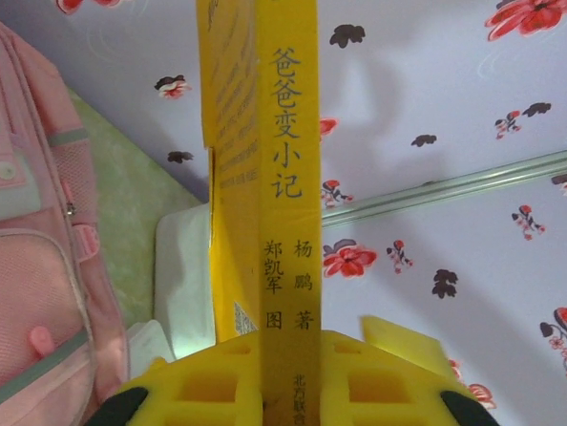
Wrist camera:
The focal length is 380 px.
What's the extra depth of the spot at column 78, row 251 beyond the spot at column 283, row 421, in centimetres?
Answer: 28.2cm
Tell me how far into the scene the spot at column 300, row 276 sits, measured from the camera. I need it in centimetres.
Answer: 6.2cm
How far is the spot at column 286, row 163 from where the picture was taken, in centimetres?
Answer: 6.0cm
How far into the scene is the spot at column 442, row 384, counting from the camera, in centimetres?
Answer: 6.5cm
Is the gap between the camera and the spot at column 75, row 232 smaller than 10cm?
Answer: No
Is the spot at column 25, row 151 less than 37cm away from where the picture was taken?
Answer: Yes
